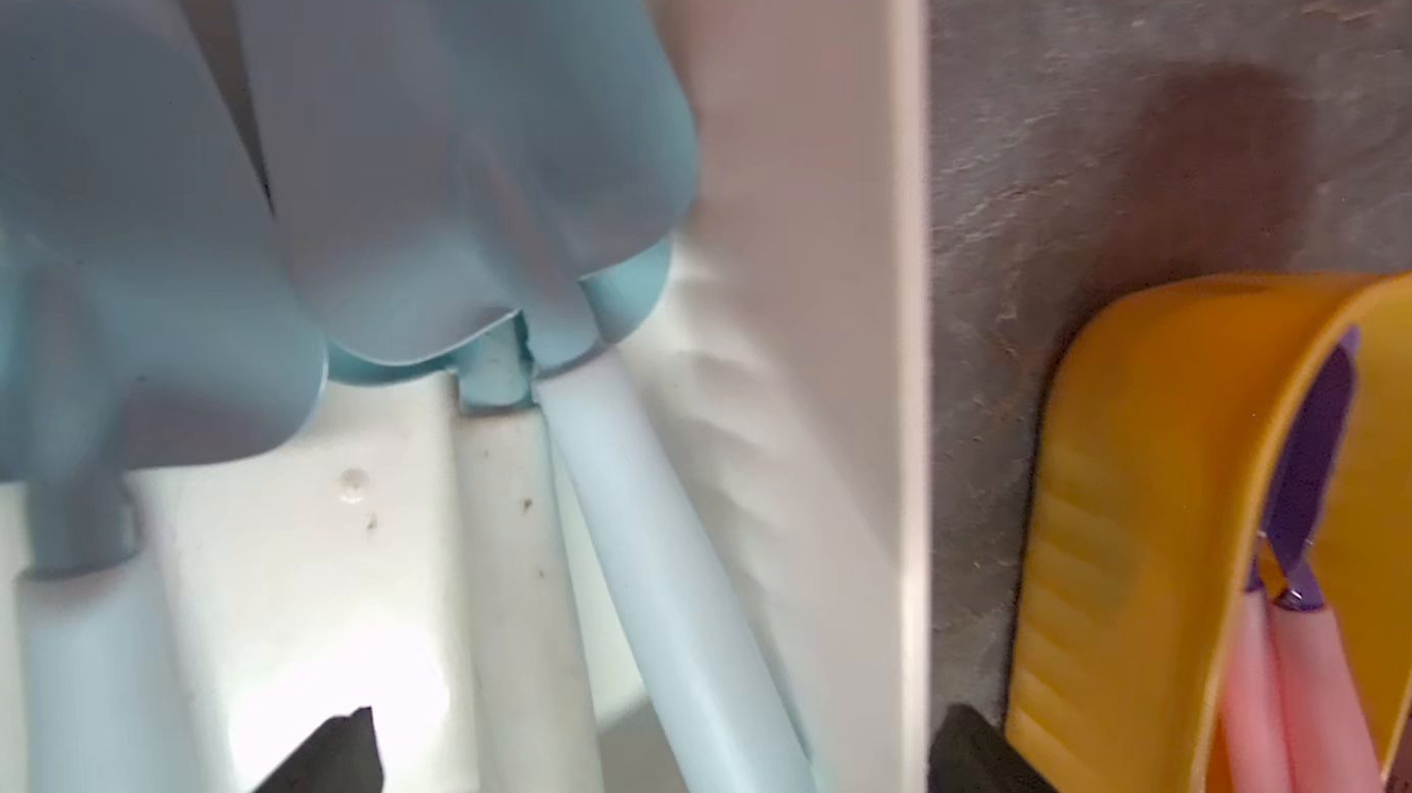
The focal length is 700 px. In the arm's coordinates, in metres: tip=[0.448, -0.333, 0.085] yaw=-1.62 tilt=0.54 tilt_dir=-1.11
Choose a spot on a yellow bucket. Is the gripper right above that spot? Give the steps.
Yellow bucket: pixel (1188, 371)
Spot straight below the gripper: (548, 595)
Gap right in the picture: about 0.178 m
Gap up in the picture: about 0.025 m
Picture right, in the arm's axes = (cos(yaw), sin(yaw)) = (cos(-1.62), sin(-1.62)) = (-0.049, -0.999)
Picture up, in the arm's axes = (-sin(yaw), cos(yaw)) = (0.999, -0.049)
Move = gap right * picture right + gap up * picture up = 0.178 * (-0.049, -0.999) + 0.025 * (0.999, -0.049) = (0.016, -0.179) m
Goal = tip + move = (0.448, -0.333) + (0.016, -0.179) = (0.464, -0.512) m
Distance to move = sqrt(0.016^2 + (-0.179)^2) = 0.180 m
Lined up (within 0.02 m)? 0.180 >= 0.02, so no
